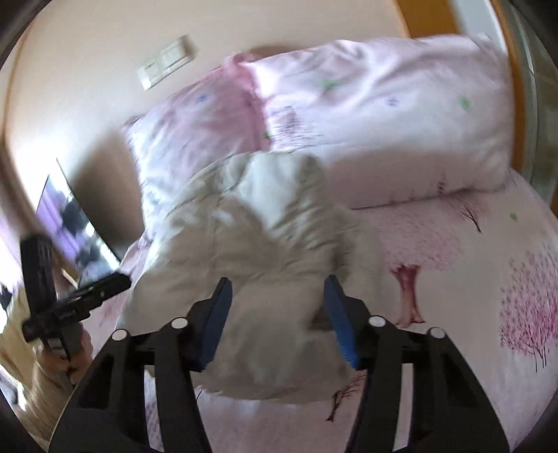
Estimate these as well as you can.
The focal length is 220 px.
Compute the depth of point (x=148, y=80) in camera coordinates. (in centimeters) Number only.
41.9
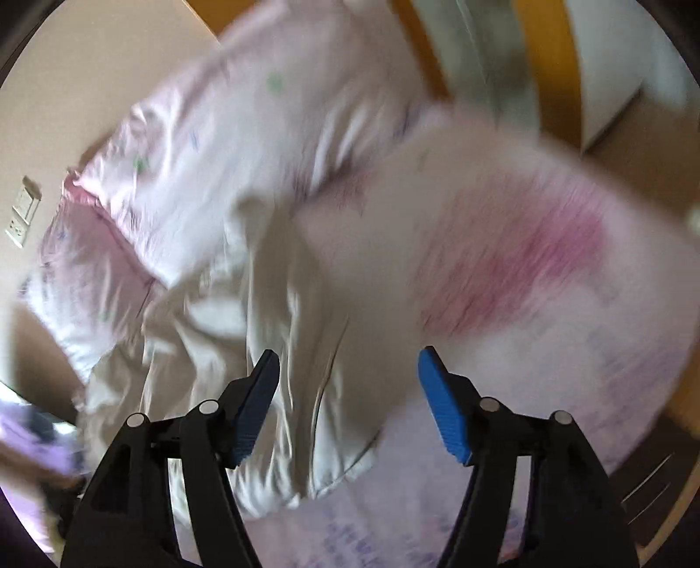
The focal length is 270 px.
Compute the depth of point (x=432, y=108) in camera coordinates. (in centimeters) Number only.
42.2
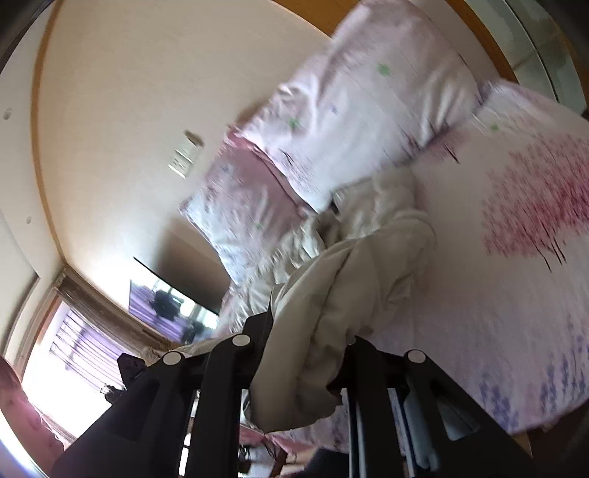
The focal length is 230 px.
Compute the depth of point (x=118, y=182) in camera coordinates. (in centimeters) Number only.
82.4
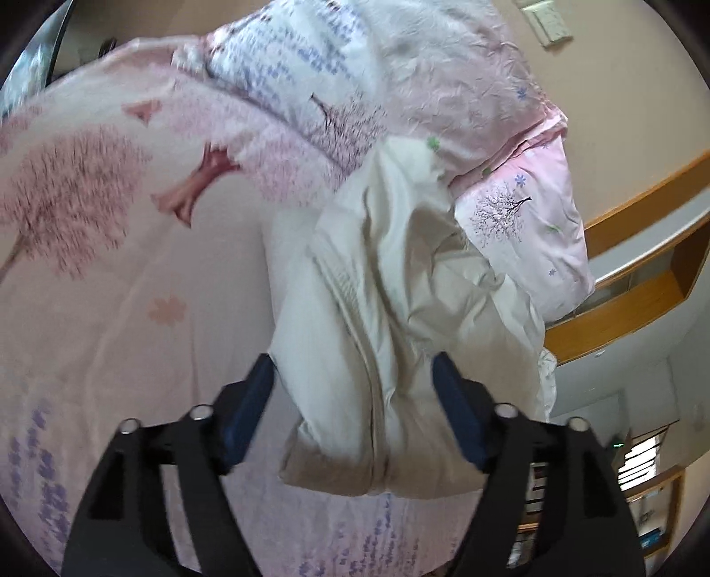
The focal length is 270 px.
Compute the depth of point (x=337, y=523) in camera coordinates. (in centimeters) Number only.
14.7
